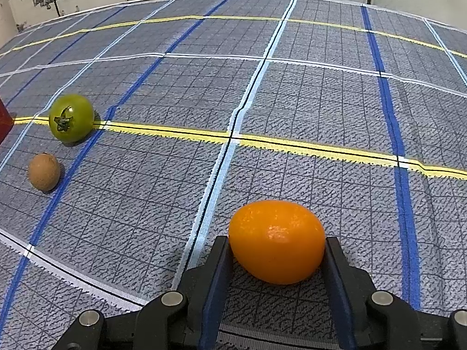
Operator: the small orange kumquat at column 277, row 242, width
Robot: 3.7 centimetres
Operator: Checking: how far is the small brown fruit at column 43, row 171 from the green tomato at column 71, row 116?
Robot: 4.3 centimetres
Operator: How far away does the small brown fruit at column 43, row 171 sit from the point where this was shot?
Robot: 13.6 centimetres
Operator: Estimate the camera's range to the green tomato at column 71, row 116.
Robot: 15.6 centimetres
